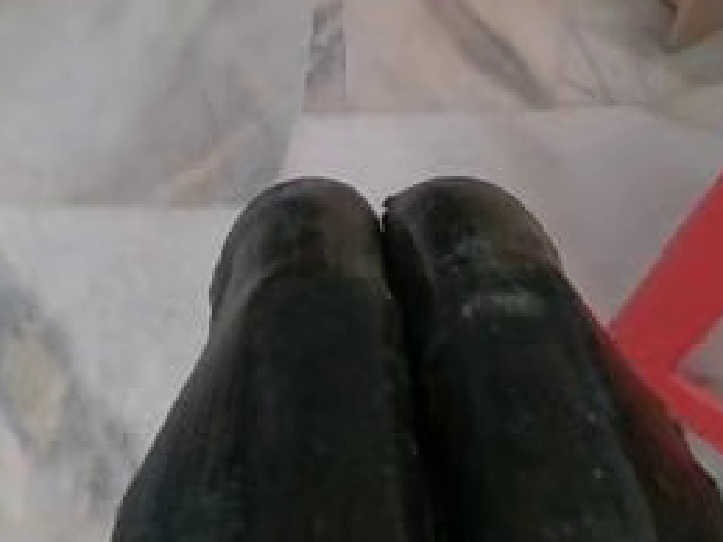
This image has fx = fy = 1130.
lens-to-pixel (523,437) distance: 6.4 cm
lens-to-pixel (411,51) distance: 129.4 cm
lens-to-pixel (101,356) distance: 103.8 cm
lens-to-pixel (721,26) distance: 134.3 cm
